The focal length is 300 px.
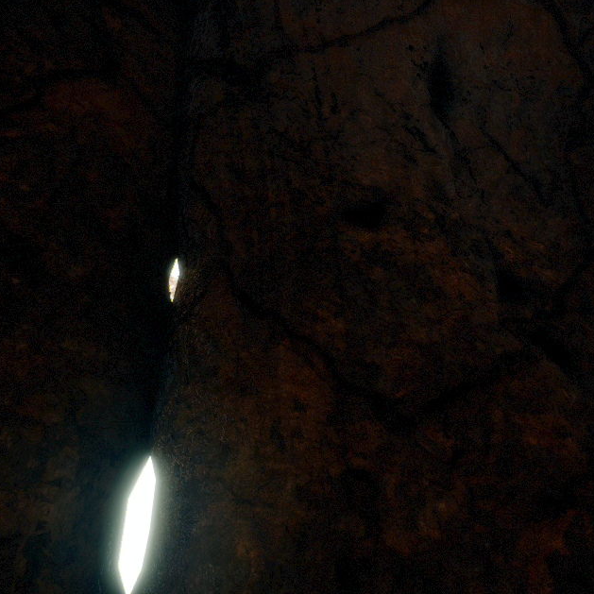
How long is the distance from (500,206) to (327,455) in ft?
6.57

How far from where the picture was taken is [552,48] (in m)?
2.07

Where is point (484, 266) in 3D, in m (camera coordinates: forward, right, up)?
(1.79, 1.11, 0.18)

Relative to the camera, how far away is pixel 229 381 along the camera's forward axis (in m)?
1.27

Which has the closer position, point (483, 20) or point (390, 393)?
point (390, 393)

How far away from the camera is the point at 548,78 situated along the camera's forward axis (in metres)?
2.09

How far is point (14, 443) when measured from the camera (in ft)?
3.33

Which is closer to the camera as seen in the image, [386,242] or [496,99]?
[386,242]

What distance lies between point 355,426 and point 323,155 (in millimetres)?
1392

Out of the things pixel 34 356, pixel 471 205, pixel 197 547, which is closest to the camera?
pixel 197 547

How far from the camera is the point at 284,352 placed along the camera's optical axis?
4.24 feet

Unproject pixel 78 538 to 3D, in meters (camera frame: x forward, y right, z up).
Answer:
(1.07, -0.78, -0.87)

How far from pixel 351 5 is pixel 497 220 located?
1.58 metres

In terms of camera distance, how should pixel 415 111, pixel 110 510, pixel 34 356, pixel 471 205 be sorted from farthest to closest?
pixel 471 205
pixel 415 111
pixel 110 510
pixel 34 356

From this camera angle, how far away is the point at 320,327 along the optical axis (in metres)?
1.36

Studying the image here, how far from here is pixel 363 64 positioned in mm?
1776

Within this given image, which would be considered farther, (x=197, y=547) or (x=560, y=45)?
(x=560, y=45)

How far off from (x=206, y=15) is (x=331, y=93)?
0.91m

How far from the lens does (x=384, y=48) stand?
70.5 inches

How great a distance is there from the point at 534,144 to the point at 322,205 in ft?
5.60

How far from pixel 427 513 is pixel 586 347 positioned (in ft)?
4.84

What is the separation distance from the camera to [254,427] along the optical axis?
1.18 metres

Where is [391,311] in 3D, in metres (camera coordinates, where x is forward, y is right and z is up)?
(1.44, 0.45, -0.07)
